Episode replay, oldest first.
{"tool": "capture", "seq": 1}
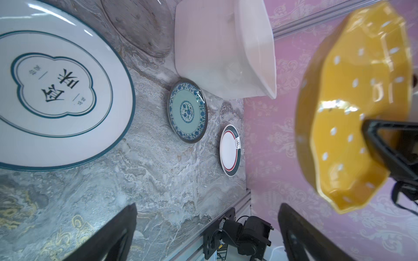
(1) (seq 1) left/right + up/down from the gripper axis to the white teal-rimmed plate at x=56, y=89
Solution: Left 18.3 centimetres, up 4.6 centimetres
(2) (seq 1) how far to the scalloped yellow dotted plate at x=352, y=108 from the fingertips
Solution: 18.6 centimetres
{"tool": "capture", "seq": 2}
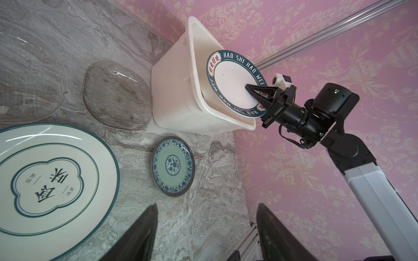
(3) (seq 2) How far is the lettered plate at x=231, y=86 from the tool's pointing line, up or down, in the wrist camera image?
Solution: Up 1.5 centimetres
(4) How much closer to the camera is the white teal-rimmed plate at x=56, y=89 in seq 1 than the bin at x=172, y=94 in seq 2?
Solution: 16.8 centimetres
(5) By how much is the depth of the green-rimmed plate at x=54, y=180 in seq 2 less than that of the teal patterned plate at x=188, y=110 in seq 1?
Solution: 16.2 centimetres
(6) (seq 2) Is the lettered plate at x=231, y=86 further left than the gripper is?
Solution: No
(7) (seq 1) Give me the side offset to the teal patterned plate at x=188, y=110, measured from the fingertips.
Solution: Left 4.6 centimetres
